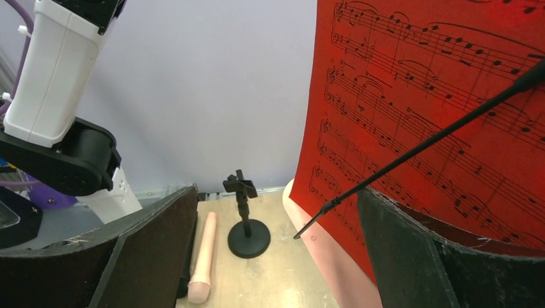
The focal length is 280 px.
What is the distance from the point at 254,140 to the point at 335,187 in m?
0.585

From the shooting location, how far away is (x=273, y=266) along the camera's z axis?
0.666 meters

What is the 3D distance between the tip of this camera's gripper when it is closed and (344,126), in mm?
72

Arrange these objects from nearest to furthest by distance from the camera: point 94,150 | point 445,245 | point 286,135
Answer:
point 445,245, point 94,150, point 286,135

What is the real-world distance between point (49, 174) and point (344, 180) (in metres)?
0.344

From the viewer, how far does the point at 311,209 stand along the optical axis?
245 mm

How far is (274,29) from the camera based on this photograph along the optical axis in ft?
1.942

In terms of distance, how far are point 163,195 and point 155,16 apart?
19.78 inches

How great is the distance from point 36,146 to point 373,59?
13.90 inches

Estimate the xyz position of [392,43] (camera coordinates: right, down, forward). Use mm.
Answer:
(53, -54, 129)

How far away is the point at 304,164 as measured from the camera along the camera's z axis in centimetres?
23.6

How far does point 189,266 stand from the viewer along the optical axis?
0.649m

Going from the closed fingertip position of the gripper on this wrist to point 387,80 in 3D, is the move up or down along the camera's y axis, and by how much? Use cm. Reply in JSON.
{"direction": "up", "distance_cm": 6.5}

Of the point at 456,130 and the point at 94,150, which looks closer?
the point at 456,130

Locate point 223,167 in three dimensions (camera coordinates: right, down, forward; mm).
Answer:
(-160, 28, 833)

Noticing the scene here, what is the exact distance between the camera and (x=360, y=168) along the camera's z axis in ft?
0.579

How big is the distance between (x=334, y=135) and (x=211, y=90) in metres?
0.536

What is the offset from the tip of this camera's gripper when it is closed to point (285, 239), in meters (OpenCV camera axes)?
(0.021, 0.183, 0.571)

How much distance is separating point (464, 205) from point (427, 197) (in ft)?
0.060

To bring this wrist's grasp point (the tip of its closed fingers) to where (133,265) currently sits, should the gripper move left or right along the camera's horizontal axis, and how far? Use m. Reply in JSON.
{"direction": "left", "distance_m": 0.042}

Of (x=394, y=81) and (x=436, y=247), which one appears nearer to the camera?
(x=436, y=247)

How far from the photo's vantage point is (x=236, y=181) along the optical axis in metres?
0.565

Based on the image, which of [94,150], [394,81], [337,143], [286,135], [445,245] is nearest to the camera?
[445,245]

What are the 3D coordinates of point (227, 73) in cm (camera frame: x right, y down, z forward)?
(-11.7, -19.6, 64.6)

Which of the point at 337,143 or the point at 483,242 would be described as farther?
the point at 337,143

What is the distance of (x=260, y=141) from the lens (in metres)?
0.783

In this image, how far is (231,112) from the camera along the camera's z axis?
71.4 cm
